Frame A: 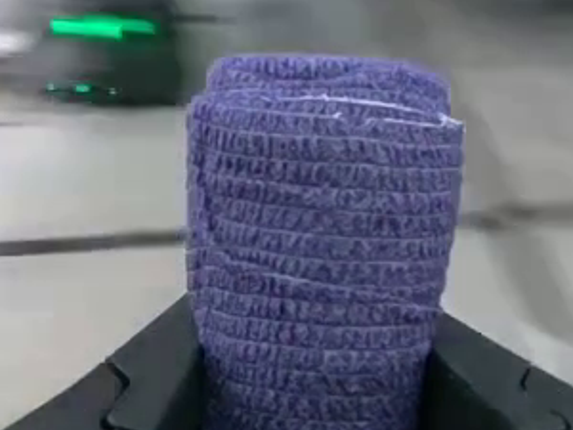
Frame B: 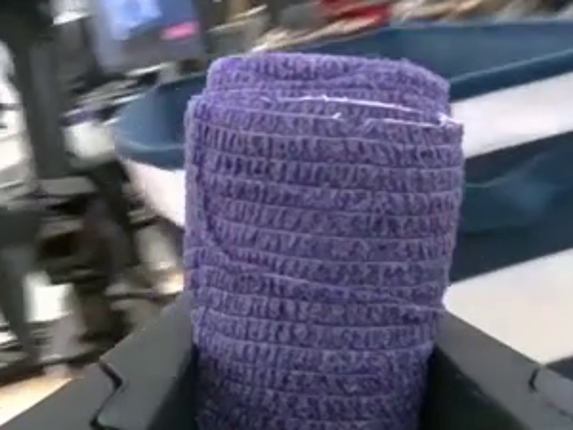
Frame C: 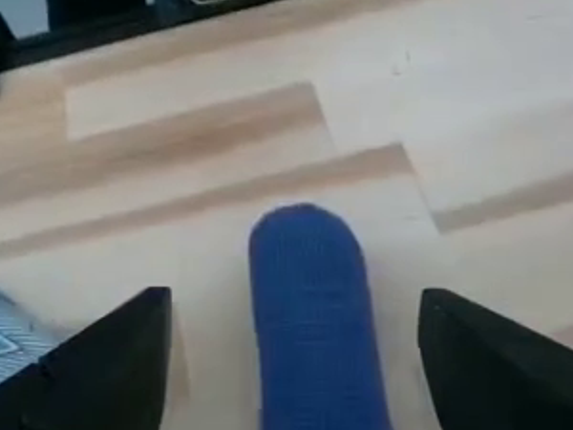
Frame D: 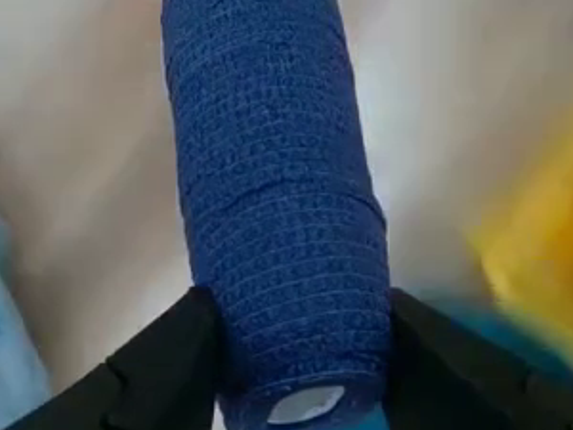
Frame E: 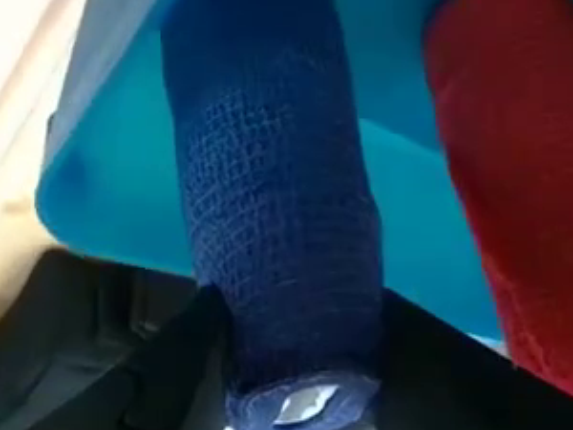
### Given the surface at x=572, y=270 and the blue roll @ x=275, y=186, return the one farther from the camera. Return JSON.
{"estimate": "surface at x=572, y=270"}

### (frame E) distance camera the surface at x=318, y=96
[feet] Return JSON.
{"estimate_ft": 0.4}

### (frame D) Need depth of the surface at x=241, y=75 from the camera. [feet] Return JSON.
{"estimate_ft": 0.4}

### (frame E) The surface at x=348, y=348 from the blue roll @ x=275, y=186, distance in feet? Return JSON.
{"estimate_ft": 0.1}

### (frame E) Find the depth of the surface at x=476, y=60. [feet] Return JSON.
{"estimate_ft": 0.5}

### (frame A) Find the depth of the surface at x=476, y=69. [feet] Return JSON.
{"estimate_ft": 9.5}

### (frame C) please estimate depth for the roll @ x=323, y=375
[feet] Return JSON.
{"estimate_ft": 0.6}

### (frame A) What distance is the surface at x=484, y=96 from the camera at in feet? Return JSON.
{"estimate_ft": 8.8}

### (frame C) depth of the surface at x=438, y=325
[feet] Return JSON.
{"estimate_ft": 0.3}

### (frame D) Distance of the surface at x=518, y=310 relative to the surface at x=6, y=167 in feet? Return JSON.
{"estimate_ft": 0.6}

